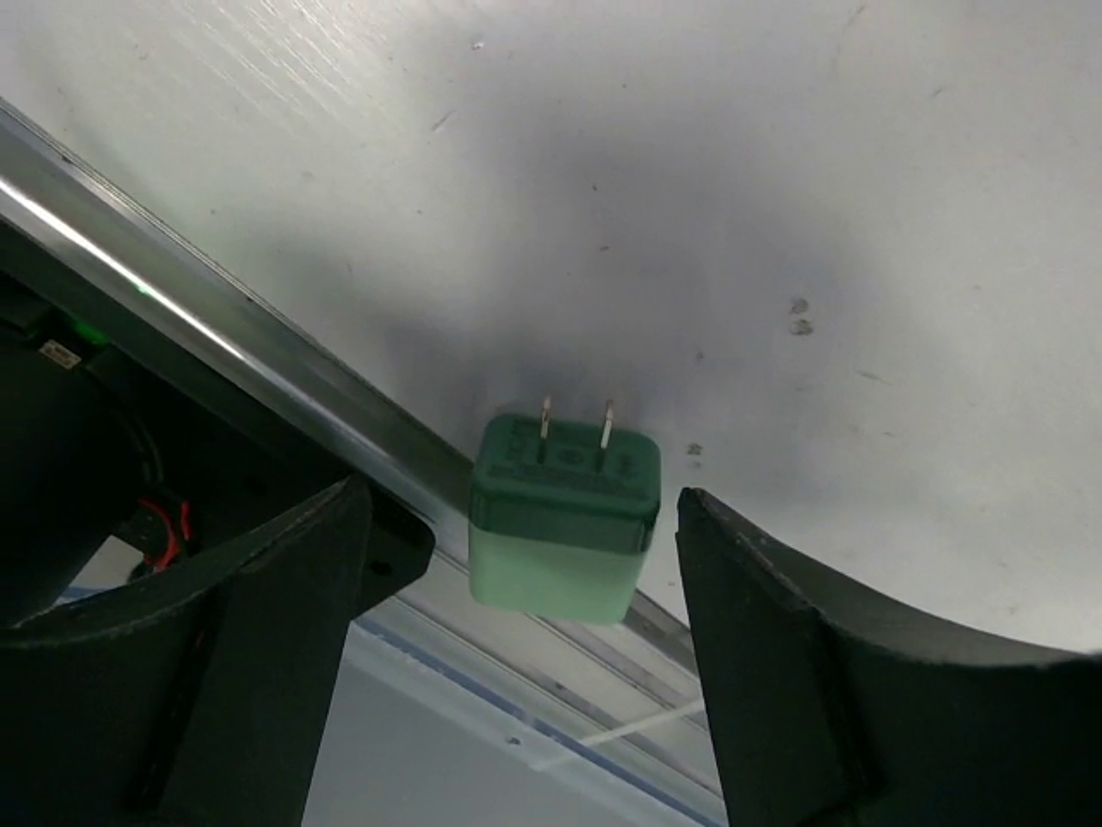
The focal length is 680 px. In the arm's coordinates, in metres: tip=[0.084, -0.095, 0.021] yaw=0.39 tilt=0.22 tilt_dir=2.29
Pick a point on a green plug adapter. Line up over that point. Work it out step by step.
Green plug adapter: pixel (565, 517)
Going straight down, the gripper lands at: (521, 497)
Gap right in the image ≈ 0.010 m
Gap up in the image ≈ 0.001 m
Image right, in the arm's axes = (cos(yaw), sin(yaw)) = (cos(0.39), sin(0.39)) = (0.925, 0.380)
Image up, in the arm's axes = (-sin(yaw), cos(yaw)) = (-0.380, 0.925)
Move = gap right · image right + gap up · image up = 0.010 · (0.925, 0.380) + 0.001 · (-0.380, 0.925) = (0.009, 0.005) m
Goal = tip + move = (0.084, -0.095) + (0.009, 0.005) = (0.093, -0.090) m
Length of the move = √(0.009² + 0.005²) = 0.010 m
Lined up already (within 0.02 m)? 0.010 < 0.02, so yes
